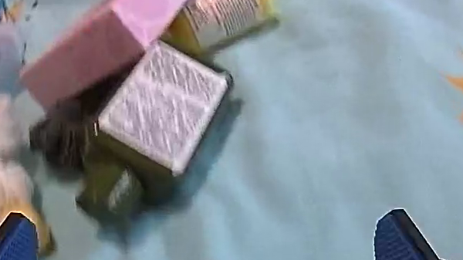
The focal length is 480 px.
<question>If the camera pans left, will the pink box seen at (109, 33) drift toward the middle of the frame?</question>
<answer>yes</answer>
<question>Is the pink box seen at (109, 33) lost if only the left half of the frame is kept?</question>
<answer>no</answer>
